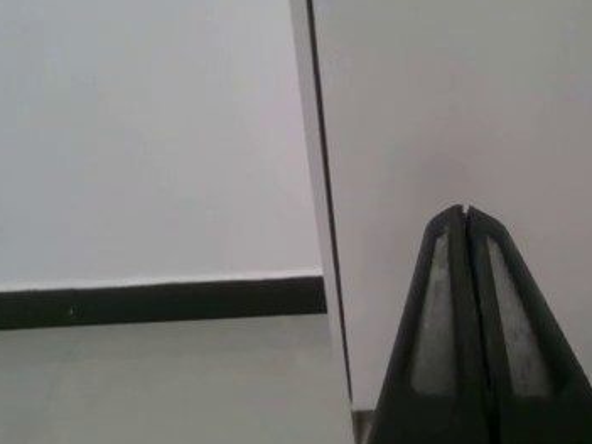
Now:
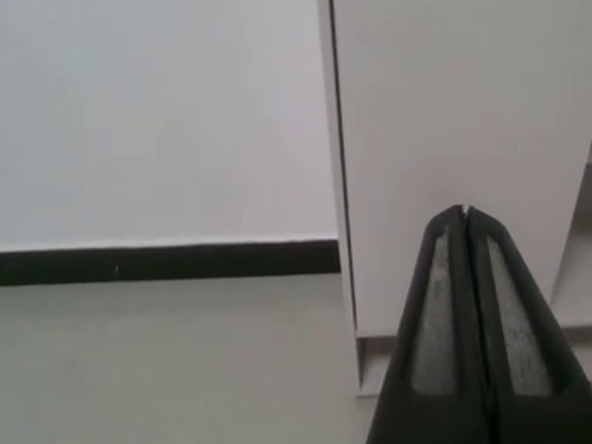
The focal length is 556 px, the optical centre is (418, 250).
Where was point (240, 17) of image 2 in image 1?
[203, 15]
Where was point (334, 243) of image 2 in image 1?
[321, 277]
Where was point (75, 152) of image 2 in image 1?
[10, 180]
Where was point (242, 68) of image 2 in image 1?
[208, 77]
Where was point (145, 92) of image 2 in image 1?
[91, 107]
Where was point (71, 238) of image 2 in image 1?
[15, 278]
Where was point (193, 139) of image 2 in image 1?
[153, 162]
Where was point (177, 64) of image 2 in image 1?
[129, 74]
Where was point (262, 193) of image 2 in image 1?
[239, 224]
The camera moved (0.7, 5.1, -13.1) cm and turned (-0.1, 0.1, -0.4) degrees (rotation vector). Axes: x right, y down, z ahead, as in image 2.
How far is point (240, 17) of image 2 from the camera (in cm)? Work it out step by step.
In image 1: (203, 15)
Lens distortion: small
Corrected for the turn = (203, 15) rotated by (0.1, -0.1, 0.4) degrees = (203, 12)
Disparity in x = 203 - 240 = -37 px
Pixels from centre = 203 - 418 = -215 px
Depth = (focal length · move right - pixels from centre · move ahead) / disparity = (556 · 0.7 - (-215) · (-13.1)) / (-37) = (389.2 - 2816.5) / (-37) = -2427.3 / (-37) = 65.6 cm
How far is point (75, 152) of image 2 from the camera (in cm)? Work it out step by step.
In image 1: (10, 180)
Lens distortion: small
Corrected for the turn = (10, 180) rotated by (0.1, -0.1, 0.4) degrees = (9, 176)
Disparity in x = 9 - 75 = -66 px
Pixels from centre = 9 - 418 = -409 px
Depth = (focal length · move right - pixels from centre · move ahead) / disparity = (556 · 0.7 - (-409) · (-13.1)) / (-66) = (389.2 - 5357.9) / (-66) = -4968.7 / (-66) = 75.3 cm
